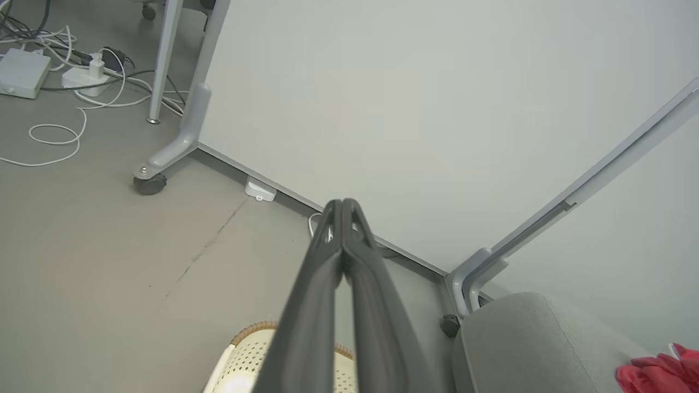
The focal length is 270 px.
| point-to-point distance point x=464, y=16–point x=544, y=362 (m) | 0.70 |
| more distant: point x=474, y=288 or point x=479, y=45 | point x=474, y=288 |
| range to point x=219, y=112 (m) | 0.70 |
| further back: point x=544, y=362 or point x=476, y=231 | point x=476, y=231 |
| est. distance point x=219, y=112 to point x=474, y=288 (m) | 0.99 |
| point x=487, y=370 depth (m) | 0.56 |
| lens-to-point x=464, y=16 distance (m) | 0.54 |
